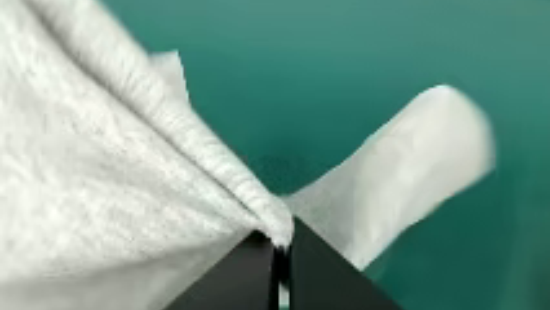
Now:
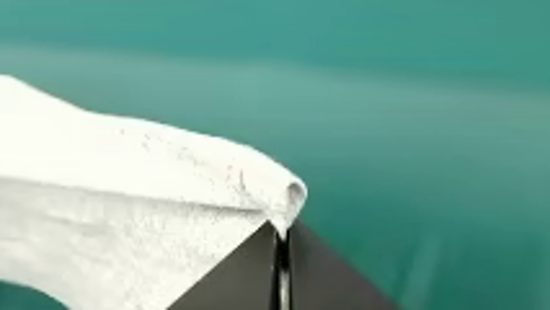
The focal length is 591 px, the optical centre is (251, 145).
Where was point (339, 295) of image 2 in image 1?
on the gripper
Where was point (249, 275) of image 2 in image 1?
on the gripper
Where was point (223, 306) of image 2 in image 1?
on the gripper
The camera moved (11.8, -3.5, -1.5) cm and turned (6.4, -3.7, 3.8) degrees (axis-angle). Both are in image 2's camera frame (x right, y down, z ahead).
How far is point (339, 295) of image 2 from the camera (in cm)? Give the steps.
Match in image 1: it moves with the camera, so can't triangulate
Depth ≈ 11.8 cm
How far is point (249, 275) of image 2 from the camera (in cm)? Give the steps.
Match in image 1: it moves with the camera, so can't triangulate
Depth ≈ 12.6 cm
